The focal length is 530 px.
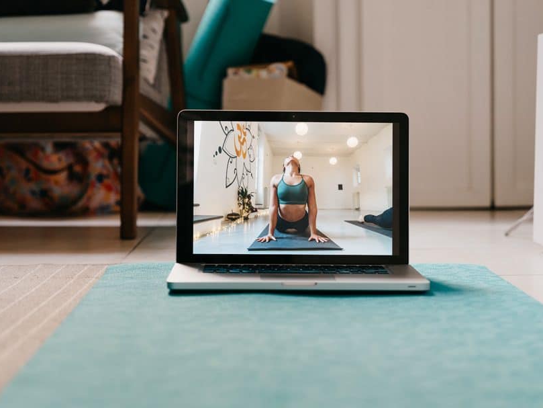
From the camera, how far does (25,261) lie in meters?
1.04

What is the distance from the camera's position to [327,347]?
50cm

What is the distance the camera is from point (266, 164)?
775mm

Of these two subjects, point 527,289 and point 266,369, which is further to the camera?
point 527,289

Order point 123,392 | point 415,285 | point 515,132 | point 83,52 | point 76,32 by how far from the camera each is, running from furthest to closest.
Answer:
point 515,132
point 76,32
point 83,52
point 415,285
point 123,392

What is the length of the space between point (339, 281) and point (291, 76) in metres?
1.58

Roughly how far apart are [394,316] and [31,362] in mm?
369

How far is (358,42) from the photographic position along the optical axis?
2.34 metres

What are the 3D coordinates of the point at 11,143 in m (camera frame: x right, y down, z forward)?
(-1.03, -0.24, 2.17)

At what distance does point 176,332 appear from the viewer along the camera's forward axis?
549mm

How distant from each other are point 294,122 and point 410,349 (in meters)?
0.41

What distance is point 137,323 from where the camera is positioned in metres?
0.58

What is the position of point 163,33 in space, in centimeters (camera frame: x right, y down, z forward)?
(-36, -57, 180)

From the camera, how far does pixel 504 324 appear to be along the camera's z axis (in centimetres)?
57

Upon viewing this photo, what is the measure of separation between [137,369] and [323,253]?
38cm

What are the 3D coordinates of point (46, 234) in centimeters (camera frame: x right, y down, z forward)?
(-61, 8, 150)

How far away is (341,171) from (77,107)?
78 cm

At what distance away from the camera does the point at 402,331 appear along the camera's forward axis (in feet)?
1.80

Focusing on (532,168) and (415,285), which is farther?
(532,168)

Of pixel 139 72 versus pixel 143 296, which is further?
pixel 139 72

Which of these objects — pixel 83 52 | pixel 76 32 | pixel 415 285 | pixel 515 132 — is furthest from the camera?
pixel 515 132

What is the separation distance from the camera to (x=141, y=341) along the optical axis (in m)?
0.52

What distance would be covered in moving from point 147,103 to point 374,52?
121cm
